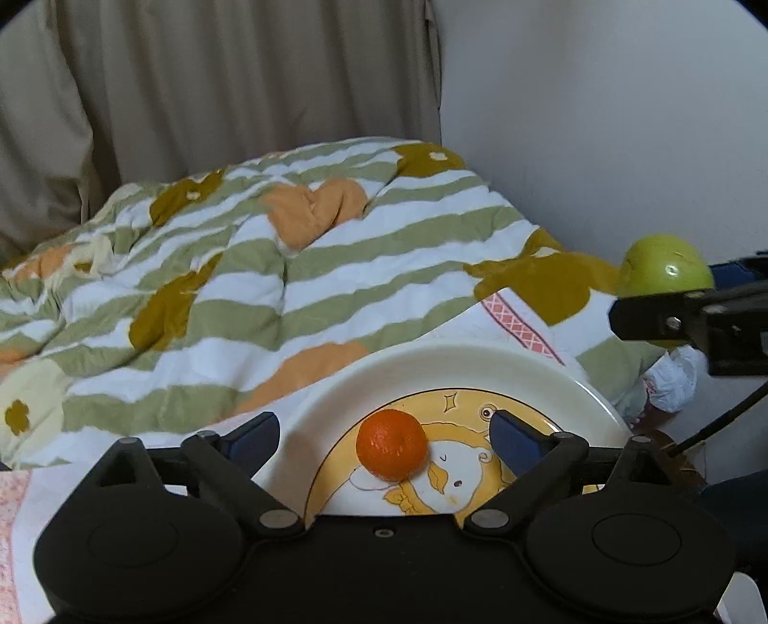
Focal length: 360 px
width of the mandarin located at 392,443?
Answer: 1.4 inches
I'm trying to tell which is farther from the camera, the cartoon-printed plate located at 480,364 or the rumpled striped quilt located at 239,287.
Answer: the rumpled striped quilt
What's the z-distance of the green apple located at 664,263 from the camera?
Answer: 4.6 inches
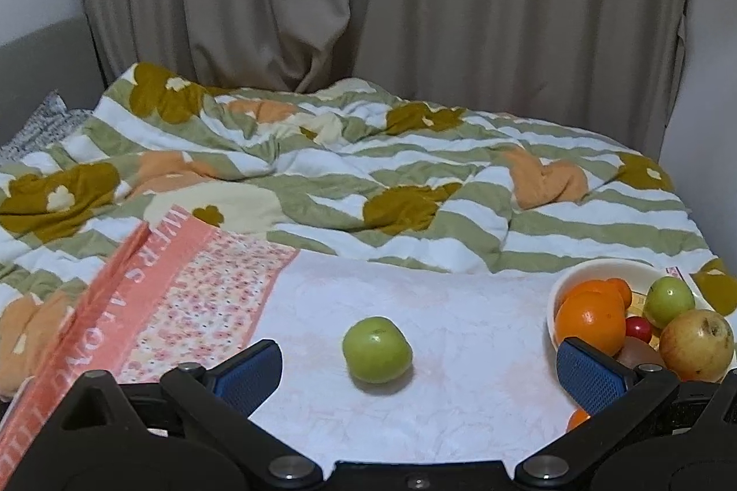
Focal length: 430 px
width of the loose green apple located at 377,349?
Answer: 1.9 inches
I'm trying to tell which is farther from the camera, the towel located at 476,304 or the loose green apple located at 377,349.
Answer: the towel
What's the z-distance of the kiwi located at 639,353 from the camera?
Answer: 12.2 inches
